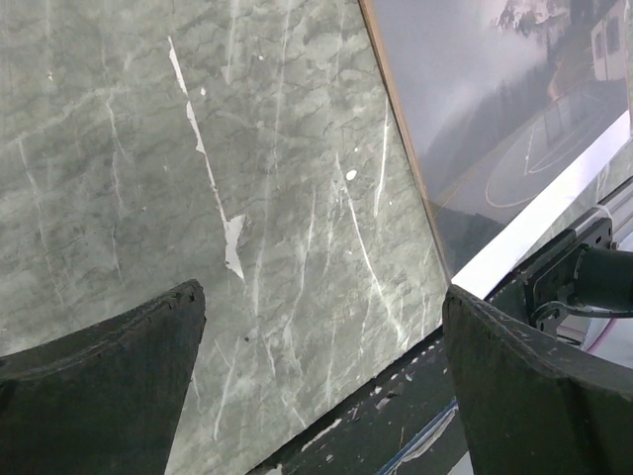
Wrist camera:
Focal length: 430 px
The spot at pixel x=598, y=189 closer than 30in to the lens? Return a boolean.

True

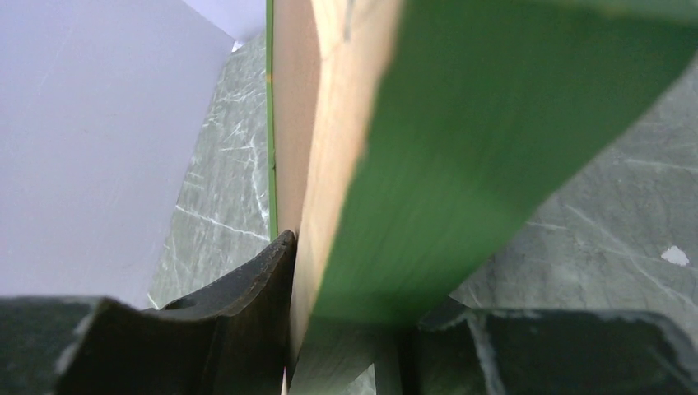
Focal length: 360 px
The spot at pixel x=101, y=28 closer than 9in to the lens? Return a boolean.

False

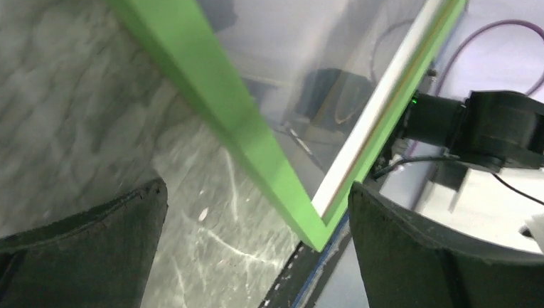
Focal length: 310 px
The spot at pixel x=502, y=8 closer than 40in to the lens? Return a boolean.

True

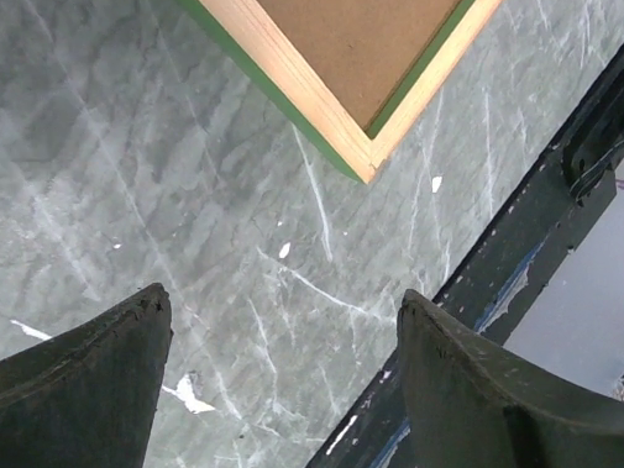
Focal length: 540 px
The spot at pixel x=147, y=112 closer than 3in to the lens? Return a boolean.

False

